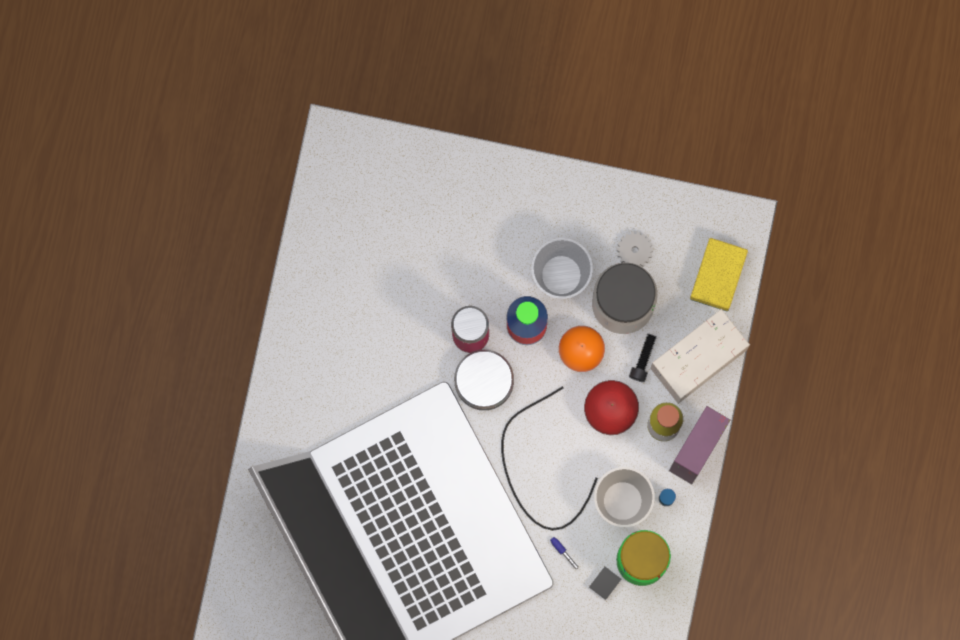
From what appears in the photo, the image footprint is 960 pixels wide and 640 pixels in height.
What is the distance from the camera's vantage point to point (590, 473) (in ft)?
18.066

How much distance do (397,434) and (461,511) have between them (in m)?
0.142

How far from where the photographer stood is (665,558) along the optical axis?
17.594ft

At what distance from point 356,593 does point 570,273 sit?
21.96 inches

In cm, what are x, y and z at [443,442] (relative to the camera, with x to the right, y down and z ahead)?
(-5.2, 17.4, 550.1)

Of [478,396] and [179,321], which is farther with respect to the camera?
[179,321]

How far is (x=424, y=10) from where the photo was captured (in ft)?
21.022

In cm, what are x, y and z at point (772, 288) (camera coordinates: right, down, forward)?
(47.9, -5.2, 635.0)

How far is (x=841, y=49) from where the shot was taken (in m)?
6.396

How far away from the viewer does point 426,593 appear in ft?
17.965

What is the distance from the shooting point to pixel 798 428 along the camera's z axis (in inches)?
248.93

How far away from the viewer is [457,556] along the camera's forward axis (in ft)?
17.981

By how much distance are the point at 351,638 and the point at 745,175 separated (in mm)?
1402

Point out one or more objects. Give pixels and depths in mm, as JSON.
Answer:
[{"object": "jar", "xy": [643, 557], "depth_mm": 5363}]

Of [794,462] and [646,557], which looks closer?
[646,557]

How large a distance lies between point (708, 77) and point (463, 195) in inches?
37.57

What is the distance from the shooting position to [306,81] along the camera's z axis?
6395 mm
